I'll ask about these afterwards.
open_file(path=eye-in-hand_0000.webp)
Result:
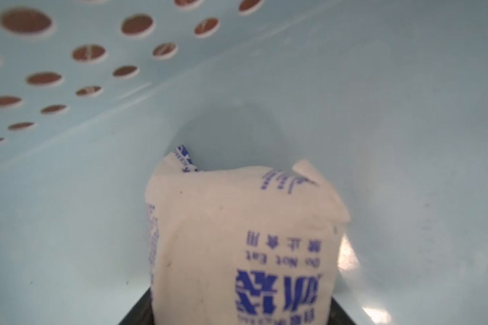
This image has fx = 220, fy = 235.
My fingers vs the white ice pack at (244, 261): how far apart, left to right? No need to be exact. Right: 2mm.
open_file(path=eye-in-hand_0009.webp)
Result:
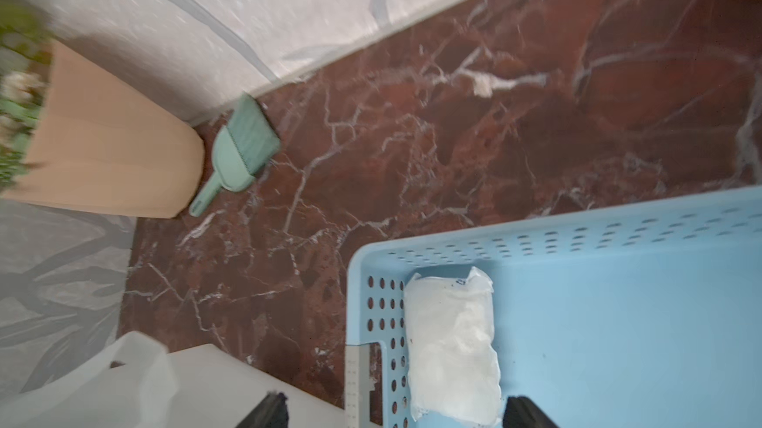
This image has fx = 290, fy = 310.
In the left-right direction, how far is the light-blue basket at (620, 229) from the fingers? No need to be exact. Right: 130mm.
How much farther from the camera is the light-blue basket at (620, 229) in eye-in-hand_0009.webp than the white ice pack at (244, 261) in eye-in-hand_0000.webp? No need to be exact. 108mm.
